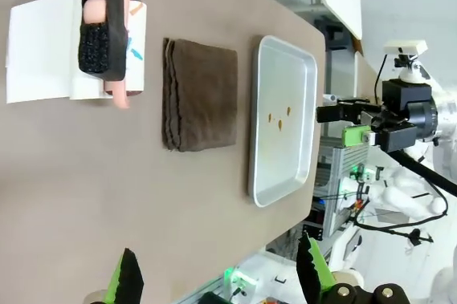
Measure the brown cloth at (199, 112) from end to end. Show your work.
Real size ≈ 16.8 cm
Edge pixels: (199, 150), (201, 44)
Apparent size = sqrt((201 - 199)^2 + (150 - 44)^2) = 106 px
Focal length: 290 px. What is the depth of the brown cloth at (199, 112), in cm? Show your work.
Depth = focal length * real size / apparent size = 290 * 16.8 / 106 = 46.0 cm
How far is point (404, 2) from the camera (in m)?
2.268
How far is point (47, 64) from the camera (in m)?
0.224
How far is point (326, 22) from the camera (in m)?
2.801
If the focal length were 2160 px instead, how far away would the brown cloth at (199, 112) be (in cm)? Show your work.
Depth = focal length * real size / apparent size = 2160 * 16.8 / 106 = 342.3 cm
